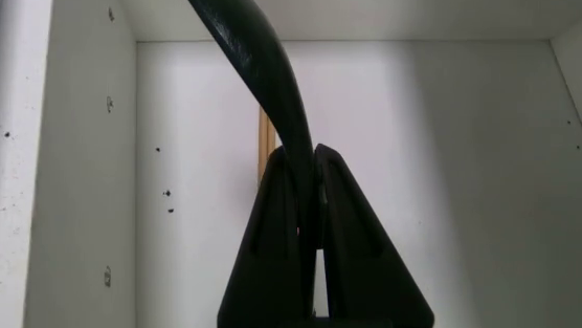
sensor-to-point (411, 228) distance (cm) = 27
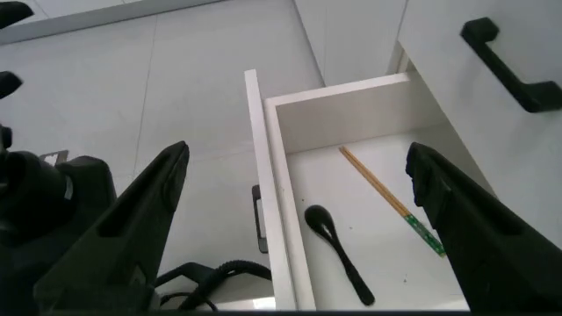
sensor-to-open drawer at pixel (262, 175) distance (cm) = 32
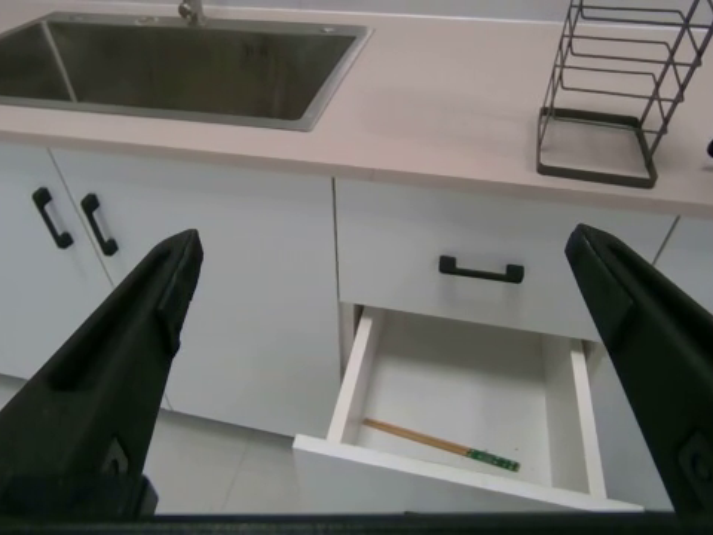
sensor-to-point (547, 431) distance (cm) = 74
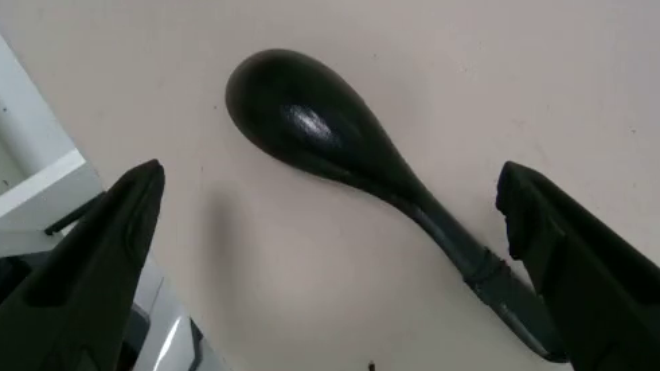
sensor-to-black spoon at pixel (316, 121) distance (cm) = 15
